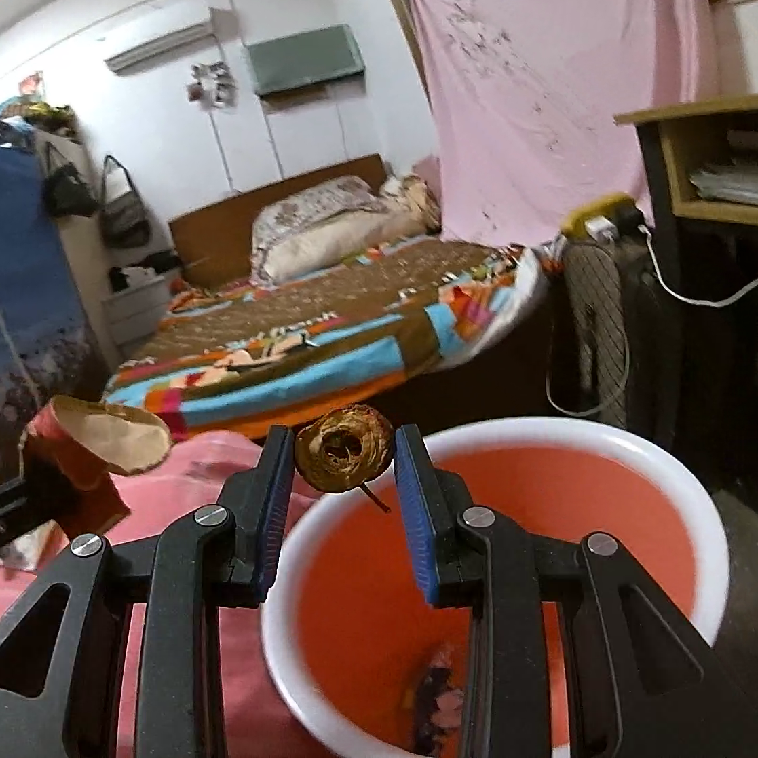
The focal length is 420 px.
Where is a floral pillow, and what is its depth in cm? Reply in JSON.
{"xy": [320, 201], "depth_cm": 215.0}
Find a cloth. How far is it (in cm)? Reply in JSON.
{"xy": [562, 9], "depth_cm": 74.2}
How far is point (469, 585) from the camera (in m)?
0.065
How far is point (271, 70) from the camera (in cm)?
231.3
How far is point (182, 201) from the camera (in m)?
2.506
